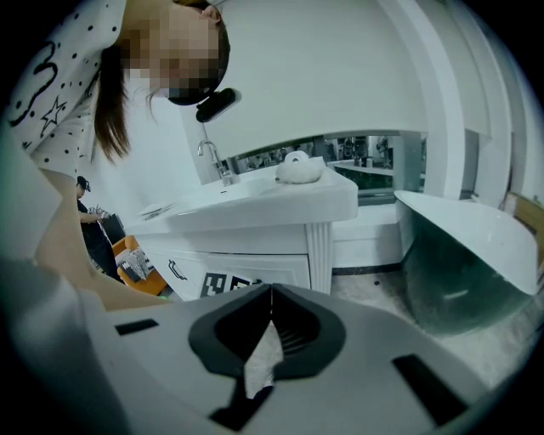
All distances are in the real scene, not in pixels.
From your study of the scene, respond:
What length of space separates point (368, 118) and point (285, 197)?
0.851 metres

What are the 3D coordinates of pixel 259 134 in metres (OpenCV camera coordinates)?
(-0.089, -0.536, 0.743)

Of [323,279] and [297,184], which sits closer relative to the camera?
[323,279]

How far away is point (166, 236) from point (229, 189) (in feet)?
1.260

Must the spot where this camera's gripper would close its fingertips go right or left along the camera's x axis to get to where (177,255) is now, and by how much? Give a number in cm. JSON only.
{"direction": "left", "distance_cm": 36.7}

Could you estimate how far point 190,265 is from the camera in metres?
0.422

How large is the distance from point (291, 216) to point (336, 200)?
0.063 m

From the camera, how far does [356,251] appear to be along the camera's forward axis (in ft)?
2.456

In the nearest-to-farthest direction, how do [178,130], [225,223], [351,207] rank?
1. [351,207]
2. [225,223]
3. [178,130]

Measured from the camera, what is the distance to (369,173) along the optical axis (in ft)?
3.808

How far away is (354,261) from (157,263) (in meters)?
1.262

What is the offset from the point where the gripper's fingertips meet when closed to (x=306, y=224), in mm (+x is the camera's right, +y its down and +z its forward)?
(65, -40, 115)

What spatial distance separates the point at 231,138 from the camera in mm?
790

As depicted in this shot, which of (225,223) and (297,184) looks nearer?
(225,223)

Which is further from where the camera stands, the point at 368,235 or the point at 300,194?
the point at 368,235

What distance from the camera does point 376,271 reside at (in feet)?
2.527

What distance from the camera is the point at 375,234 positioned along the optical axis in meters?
0.659

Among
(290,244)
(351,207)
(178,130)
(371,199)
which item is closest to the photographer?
(351,207)

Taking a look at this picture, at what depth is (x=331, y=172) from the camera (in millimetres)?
305

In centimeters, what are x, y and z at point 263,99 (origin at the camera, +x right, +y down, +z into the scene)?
(-6.4, -72.9, 62.7)

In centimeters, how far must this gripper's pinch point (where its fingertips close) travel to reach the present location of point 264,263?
19.5

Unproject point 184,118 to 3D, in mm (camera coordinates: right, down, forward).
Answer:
(-605, -675, 640)

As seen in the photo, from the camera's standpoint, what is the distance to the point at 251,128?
73.5 centimetres

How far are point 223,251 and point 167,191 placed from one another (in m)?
1.057

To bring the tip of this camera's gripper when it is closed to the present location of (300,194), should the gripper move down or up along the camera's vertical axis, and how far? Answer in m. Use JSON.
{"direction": "up", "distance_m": 0.083}

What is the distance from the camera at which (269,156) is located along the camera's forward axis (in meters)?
1.262

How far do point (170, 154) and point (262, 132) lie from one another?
0.707 meters
